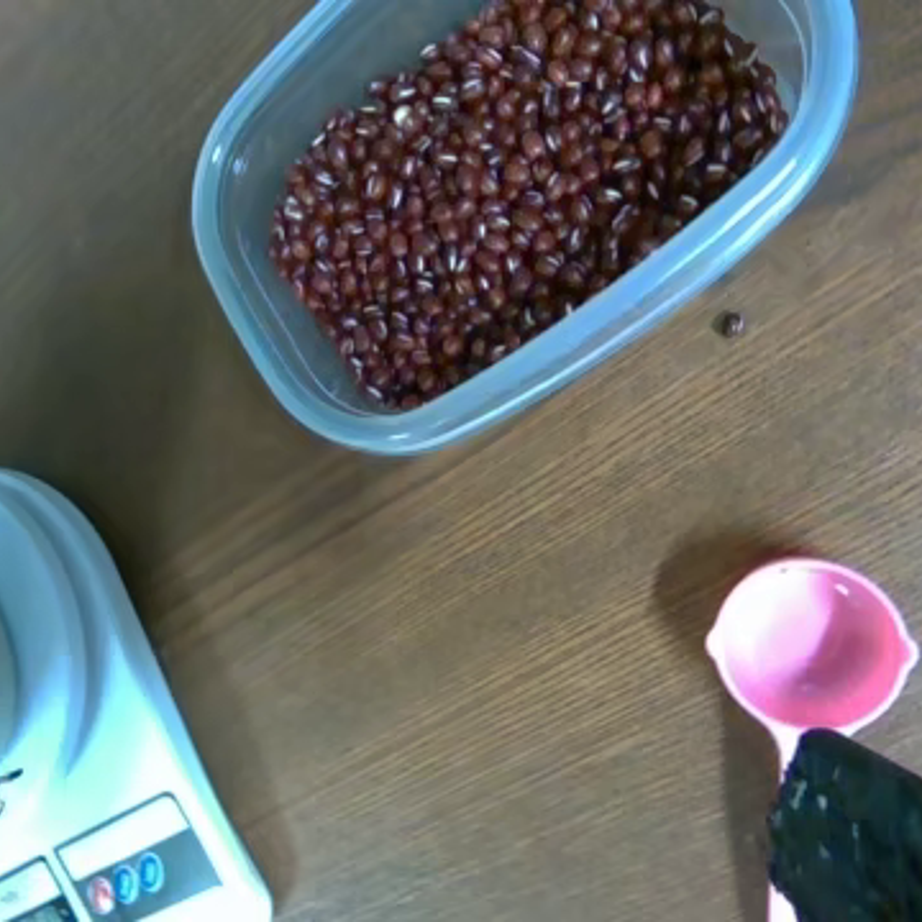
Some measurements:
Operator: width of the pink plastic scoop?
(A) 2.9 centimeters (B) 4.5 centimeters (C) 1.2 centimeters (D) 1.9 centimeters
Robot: B
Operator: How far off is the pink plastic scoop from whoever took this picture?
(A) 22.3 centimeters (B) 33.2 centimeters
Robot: A
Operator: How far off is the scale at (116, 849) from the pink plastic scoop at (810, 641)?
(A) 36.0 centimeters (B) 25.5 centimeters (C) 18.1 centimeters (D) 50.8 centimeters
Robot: B
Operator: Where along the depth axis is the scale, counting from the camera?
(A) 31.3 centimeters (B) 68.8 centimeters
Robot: A
